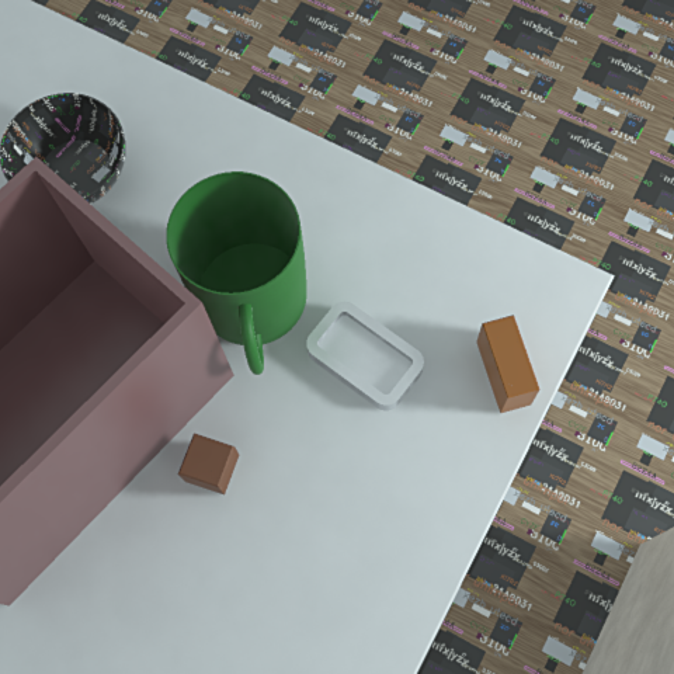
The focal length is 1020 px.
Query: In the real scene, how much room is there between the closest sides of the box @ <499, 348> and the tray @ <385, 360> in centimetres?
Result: 4.9cm
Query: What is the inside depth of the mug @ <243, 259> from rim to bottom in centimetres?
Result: 12.4cm
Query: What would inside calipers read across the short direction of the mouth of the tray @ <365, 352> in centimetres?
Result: 3.8cm
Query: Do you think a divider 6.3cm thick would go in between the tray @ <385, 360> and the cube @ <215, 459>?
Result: yes
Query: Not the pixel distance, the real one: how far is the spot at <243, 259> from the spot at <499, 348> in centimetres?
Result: 23.6cm
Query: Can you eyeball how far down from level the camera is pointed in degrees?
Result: 71°
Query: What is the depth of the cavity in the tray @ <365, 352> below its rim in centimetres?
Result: 0.9cm
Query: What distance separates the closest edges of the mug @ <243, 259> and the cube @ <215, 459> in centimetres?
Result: 5.8cm
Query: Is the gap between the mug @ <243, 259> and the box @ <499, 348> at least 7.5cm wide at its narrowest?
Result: yes
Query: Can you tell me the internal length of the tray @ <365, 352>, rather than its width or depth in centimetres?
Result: 7.4cm
